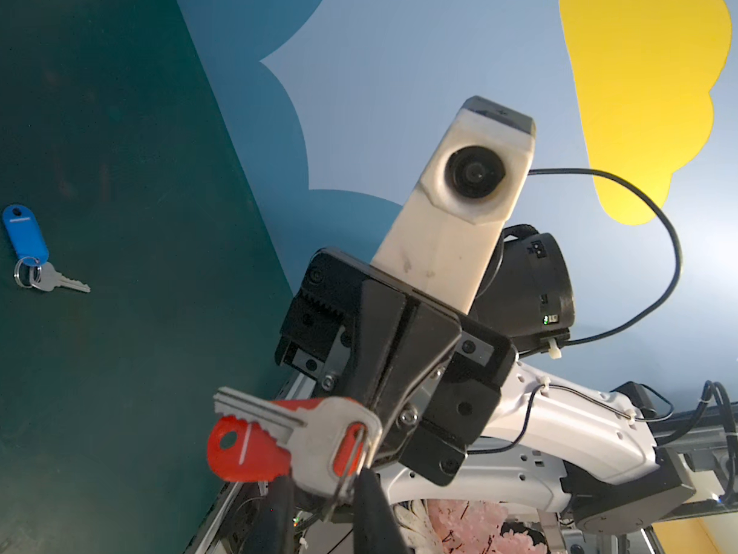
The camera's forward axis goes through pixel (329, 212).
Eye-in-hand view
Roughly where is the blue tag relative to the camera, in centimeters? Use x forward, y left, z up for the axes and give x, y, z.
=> (31.5, 23.3, 2.1)
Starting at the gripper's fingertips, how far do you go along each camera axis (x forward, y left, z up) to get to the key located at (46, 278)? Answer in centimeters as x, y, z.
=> (23.0, 21.9, 3.4)
